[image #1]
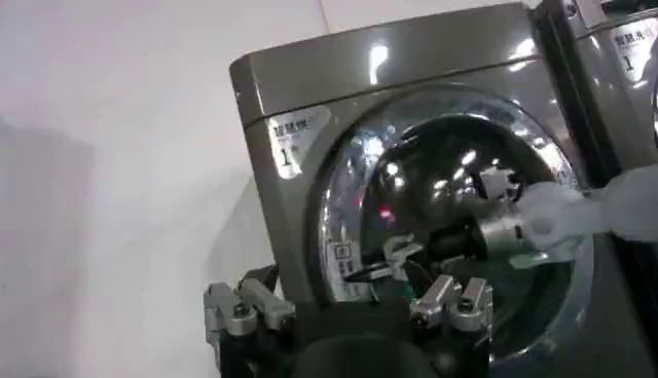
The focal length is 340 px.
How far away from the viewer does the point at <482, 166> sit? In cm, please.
69.1
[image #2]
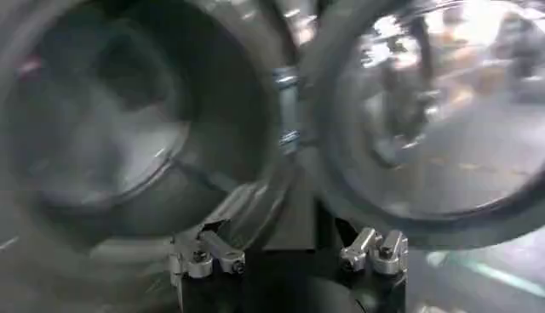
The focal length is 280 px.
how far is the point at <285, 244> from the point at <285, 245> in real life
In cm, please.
0.3
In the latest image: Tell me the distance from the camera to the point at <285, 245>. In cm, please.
69.7
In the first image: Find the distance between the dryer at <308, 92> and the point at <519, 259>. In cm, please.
47.3
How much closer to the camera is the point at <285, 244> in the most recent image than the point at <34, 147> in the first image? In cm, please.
58.7
